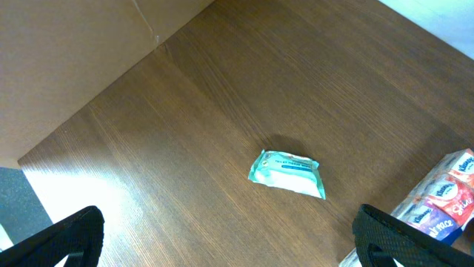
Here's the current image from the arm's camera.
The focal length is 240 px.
<question>What about the teal wipes packet, within 5.6 in of the jaw tips?</question>
<answer>No</answer>
